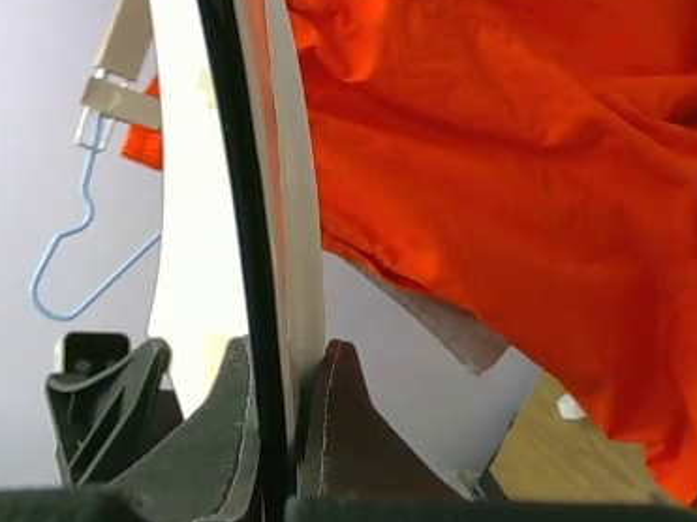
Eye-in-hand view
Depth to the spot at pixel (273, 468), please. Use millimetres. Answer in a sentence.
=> The spot at pixel (273, 468) has a depth from the camera of 88 mm.
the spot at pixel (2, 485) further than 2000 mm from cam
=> No.
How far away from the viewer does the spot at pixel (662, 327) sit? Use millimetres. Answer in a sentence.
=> The spot at pixel (662, 327) lies at roughly 564 mm from the camera.
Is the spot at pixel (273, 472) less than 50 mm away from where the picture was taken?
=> No.
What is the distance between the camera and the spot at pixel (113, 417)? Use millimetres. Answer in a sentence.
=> Measured from the camera, the spot at pixel (113, 417) is 328 mm away.
